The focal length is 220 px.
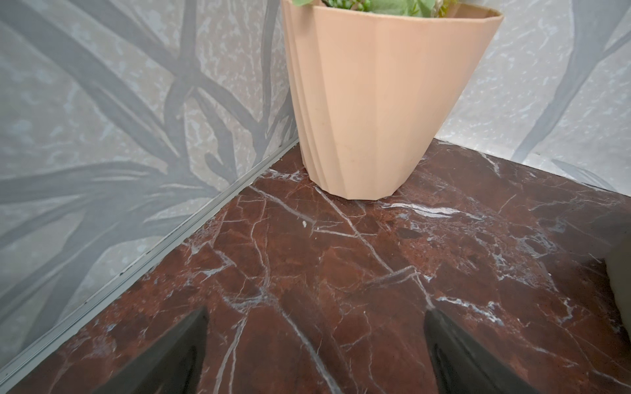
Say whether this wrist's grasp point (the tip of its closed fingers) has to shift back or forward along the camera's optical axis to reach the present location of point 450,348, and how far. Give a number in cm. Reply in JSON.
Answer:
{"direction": "back", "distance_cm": 1.9}

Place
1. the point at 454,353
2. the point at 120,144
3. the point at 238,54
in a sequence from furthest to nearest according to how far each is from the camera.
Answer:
the point at 238,54 > the point at 120,144 > the point at 454,353

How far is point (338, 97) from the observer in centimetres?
19.0

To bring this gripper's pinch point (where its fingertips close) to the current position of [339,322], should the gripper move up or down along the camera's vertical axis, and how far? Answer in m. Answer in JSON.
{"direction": "down", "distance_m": 0.050}

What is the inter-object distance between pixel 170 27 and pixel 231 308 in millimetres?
261

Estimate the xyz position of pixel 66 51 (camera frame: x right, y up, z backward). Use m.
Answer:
(-0.188, 0.103, -0.167)

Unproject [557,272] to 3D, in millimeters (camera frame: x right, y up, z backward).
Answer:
(252, -74, -229)

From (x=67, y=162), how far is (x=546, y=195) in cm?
55.3

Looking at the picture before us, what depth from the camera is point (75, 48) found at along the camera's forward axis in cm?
17.1

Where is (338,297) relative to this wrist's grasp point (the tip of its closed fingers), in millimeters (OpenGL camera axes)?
(22, -36, -106)

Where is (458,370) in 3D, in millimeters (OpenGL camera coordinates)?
(48, -54, -73)

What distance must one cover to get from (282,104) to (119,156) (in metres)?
0.269

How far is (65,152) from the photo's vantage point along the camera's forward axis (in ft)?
0.611

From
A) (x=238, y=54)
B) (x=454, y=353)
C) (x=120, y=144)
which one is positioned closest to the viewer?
(x=454, y=353)

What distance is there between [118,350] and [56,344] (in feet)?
0.159

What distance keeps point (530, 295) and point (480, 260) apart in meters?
0.045

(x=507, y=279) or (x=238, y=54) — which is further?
(x=238, y=54)

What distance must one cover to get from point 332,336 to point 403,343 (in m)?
0.057

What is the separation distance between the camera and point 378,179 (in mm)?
252

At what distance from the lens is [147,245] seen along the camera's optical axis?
10.87 inches

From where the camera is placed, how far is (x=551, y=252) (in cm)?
24.6

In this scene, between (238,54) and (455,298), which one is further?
(238,54)

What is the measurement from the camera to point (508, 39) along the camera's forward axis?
0.324 metres

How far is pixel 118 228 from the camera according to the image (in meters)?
0.241

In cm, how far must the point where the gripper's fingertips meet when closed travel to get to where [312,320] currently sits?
10.4

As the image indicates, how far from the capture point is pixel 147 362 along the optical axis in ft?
0.216
